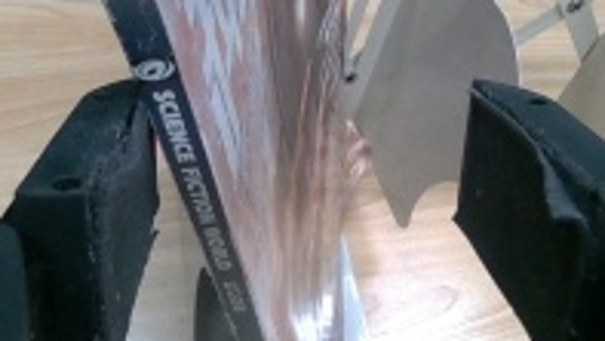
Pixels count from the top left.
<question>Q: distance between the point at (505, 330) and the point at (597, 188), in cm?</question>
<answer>About 29.2 cm.</answer>
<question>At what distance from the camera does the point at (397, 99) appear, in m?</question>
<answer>Somewhere near 0.336 m.</answer>
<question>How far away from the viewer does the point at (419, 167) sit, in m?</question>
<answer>Close to 0.323 m.</answer>
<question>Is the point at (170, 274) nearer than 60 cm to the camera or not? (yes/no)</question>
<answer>yes</answer>
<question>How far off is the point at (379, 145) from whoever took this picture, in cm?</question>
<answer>36.1 cm or so.</answer>
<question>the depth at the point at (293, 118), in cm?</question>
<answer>Roughly 20.9 cm from the viewpoint.</answer>
